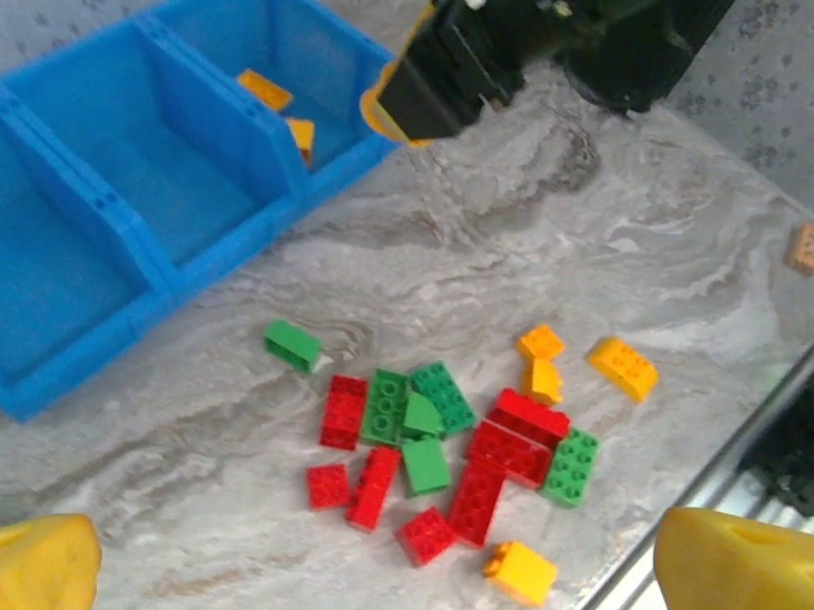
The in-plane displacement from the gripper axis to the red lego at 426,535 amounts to 4 cm to the right and 24 cm down.
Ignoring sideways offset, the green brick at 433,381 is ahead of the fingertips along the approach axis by 36 cm.
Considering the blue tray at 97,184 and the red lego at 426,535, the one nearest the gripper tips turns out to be the red lego.
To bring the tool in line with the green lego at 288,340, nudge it left.
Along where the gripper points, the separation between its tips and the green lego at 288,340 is 36 cm.
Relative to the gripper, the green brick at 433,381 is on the right.
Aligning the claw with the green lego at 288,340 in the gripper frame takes 7 cm to the left and 14 cm down.
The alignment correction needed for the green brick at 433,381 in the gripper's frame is 5 cm to the right and 18 cm down.
